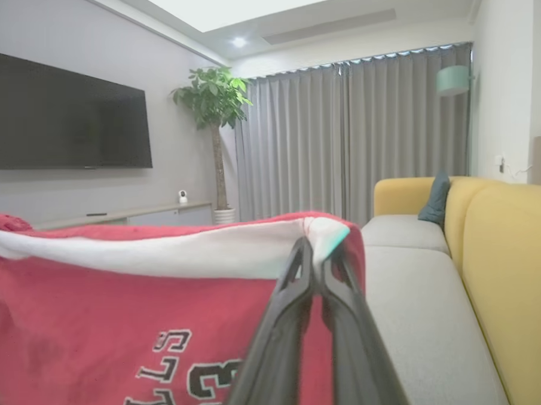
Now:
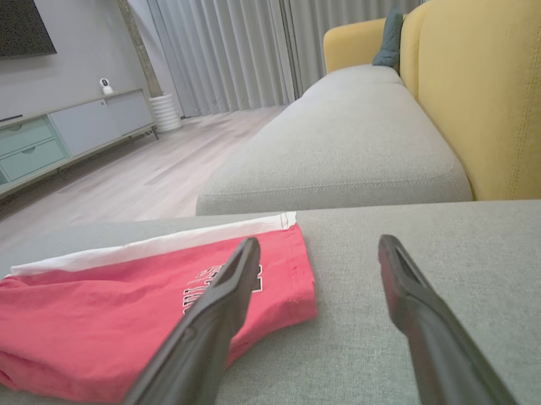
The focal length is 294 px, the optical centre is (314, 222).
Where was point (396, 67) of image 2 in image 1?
[440, 225]
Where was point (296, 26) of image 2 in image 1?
[352, 170]
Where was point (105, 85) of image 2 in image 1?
[182, 195]
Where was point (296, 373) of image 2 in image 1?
out of view
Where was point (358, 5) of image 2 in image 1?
[409, 159]
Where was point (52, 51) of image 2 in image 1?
[149, 166]
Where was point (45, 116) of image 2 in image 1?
[125, 219]
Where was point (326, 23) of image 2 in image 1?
[378, 170]
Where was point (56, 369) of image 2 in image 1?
out of view
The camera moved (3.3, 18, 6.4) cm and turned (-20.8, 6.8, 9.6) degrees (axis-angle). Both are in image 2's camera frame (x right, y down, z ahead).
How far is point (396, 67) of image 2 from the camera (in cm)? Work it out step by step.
In image 1: (440, 225)
Lens distortion: small
Without the rotation = (440, 225) rotated by (20.8, -6.8, -9.6) degrees = (398, 97)
Shift in y = 97 - 67 = 30 px
Pixels from centre = 97 - 222 = -125 px
Depth = (focal length * move down - pixels from centre * move ahead) / shift = (294 * 18 - (-125) * 6.4) / 30 = (5292 - (-800)) / 30 = 6092 / 30 = 203.1 cm
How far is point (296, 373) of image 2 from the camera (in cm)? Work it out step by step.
In image 1: out of view, so can't triangulate
Estimated depth ≈ 18.4 cm
